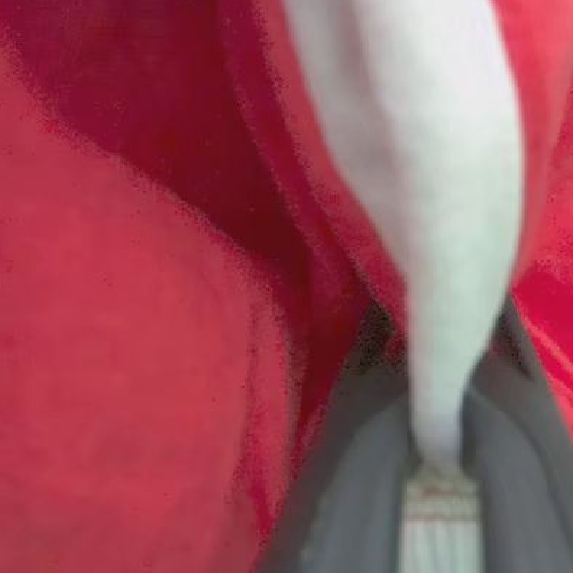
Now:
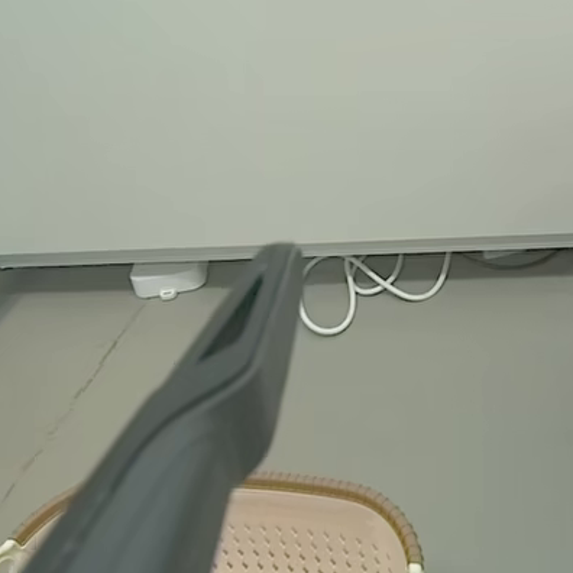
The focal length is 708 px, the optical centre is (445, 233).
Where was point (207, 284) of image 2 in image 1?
hidden
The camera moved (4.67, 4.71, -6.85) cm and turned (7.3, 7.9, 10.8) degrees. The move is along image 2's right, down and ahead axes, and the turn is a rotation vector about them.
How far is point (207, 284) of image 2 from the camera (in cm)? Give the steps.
Match in image 1: hidden, so can't triangulate
Depth by eye: about 94.7 cm
